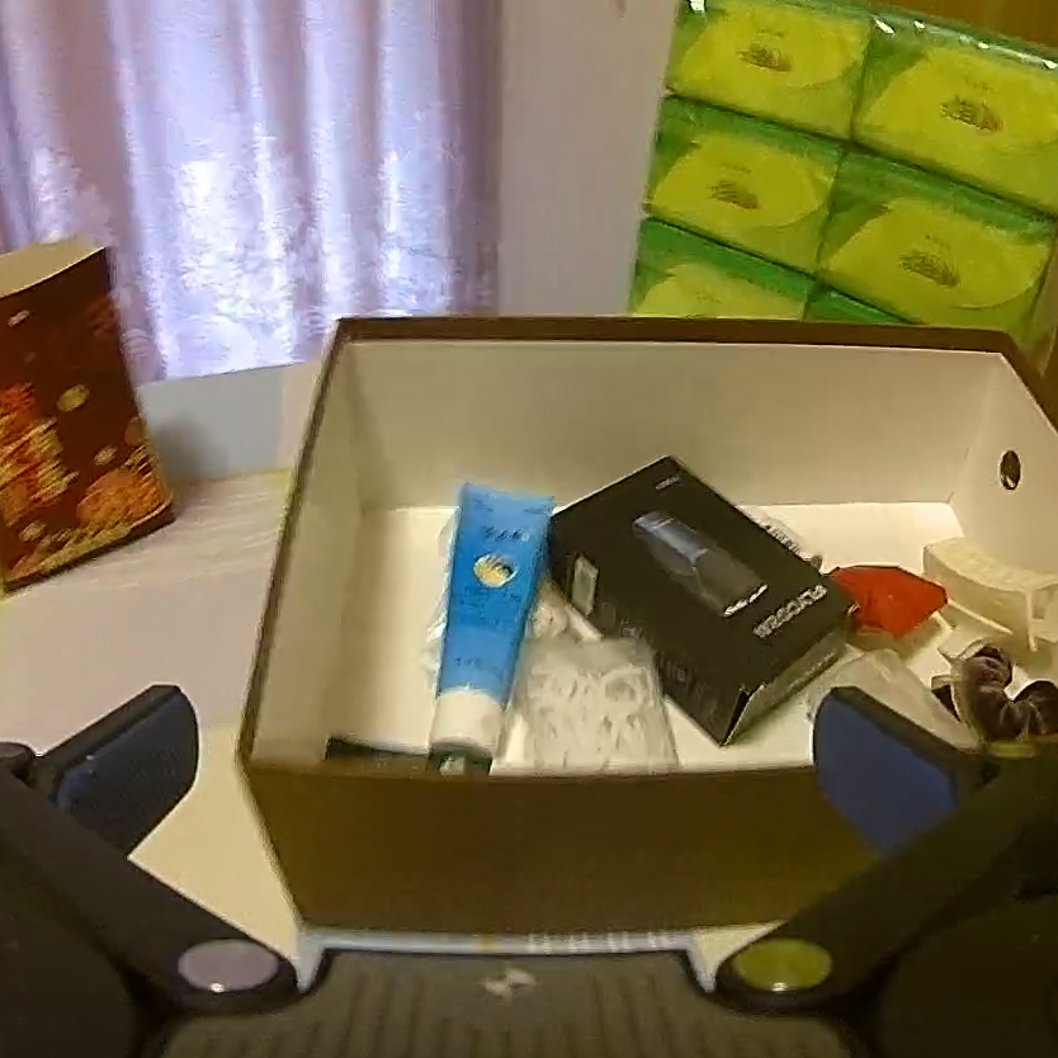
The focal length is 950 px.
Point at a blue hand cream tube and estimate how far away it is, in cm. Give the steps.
Position in the image: (502, 532)
Endpoints: (447, 618), (526, 631)
Apparent span = √((526 - 447)² + (631 - 618)²) = 80 px
Actual span ≈ 3.5 cm
Distance from the camera = focal length × actual span / apparent span = 950 × 3.5 / 80 = 41.6 cm
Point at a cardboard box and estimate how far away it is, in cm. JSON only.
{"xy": [877, 440], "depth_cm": 48.1}
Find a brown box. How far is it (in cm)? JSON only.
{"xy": [17, 338], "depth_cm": 36.4}
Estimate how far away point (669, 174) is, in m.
0.578
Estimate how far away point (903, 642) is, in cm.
42.9
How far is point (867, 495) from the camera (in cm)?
50.6
